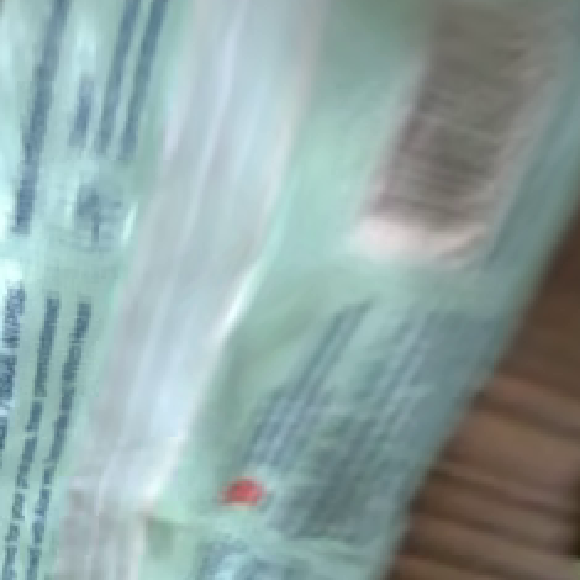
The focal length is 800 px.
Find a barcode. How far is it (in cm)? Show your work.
Location: (430, 218)
Endpoints: (419, 258), (511, 5)
Span in pixels = sqrt((511 - 419)^2 + (258 - 5)^2) = 269 px
Physical span: about 3.3 cm
Distance = focal length * physical span / span in pixels = 800 * 3.3 / 269 = 9.8 cm
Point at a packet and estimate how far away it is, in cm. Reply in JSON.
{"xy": [262, 129], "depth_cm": 10.0}
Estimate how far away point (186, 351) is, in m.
0.12
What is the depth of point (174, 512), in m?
0.13
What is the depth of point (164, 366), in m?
0.12
